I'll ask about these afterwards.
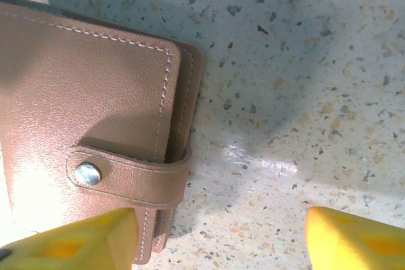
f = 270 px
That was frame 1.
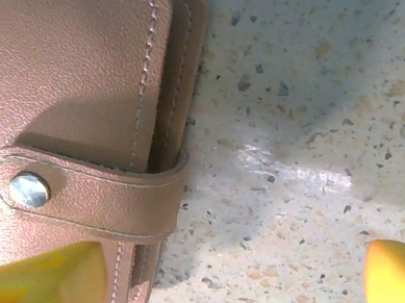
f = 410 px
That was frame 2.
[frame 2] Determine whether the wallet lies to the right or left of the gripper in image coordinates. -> Left
